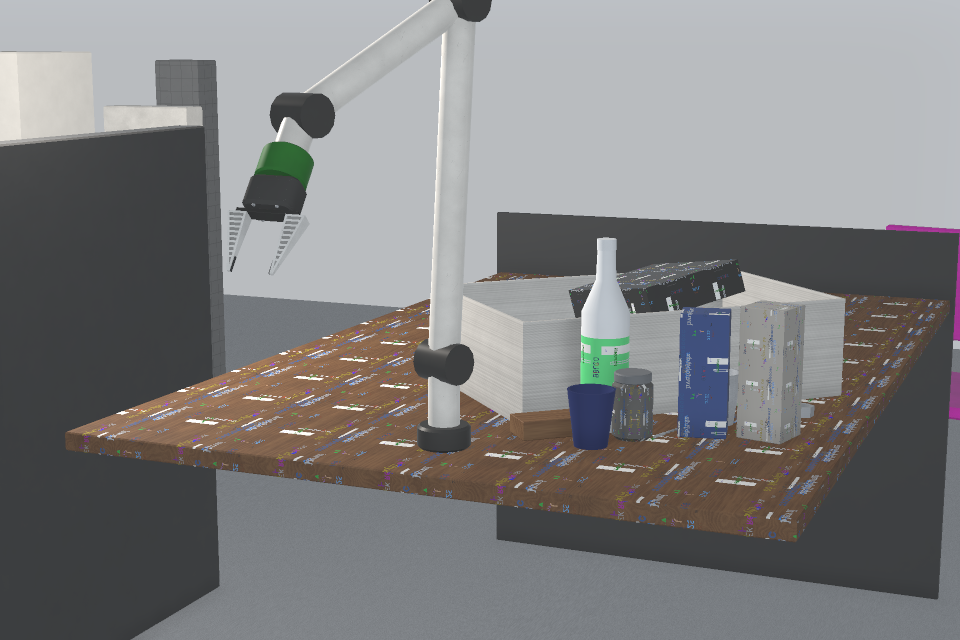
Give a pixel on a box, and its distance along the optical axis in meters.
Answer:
[704,372], 2.315 meters

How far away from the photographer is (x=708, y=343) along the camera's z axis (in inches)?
90.78

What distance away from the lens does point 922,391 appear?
3.63 meters

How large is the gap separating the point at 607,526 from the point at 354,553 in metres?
0.68

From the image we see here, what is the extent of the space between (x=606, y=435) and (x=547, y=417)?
0.370ft

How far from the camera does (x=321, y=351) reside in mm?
2987

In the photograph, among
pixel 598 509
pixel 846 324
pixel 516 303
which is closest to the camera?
pixel 598 509

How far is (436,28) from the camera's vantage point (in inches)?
84.95

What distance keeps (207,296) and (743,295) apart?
1386 millimetres

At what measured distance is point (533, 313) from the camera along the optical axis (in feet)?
9.22

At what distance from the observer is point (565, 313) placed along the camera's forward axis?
283.4 cm

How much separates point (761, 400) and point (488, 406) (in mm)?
472

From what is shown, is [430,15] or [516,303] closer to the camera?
[430,15]

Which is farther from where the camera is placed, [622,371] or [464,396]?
[464,396]

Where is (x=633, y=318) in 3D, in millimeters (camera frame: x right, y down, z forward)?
(248, -2, 2439)

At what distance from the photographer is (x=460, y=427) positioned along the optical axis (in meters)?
2.26

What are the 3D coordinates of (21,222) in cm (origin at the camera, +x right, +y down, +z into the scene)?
(-91.2, -19.4, 300.5)

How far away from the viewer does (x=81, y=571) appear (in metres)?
3.26
